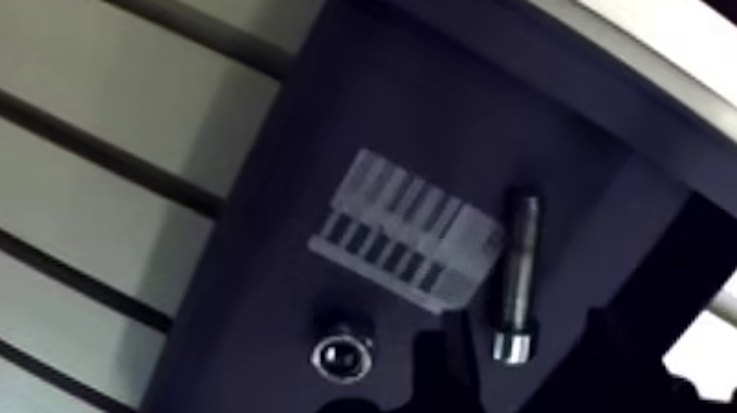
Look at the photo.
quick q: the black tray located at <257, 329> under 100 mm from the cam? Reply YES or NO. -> NO
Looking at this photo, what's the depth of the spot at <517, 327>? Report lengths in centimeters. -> roughly 19.6 cm
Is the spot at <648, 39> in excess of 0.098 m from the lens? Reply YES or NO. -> YES
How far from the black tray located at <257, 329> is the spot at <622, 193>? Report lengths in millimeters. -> roughly 119 mm
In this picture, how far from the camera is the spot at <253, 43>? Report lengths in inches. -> roughly 7.6 in
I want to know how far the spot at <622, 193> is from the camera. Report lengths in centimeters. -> roughly 18.9 cm
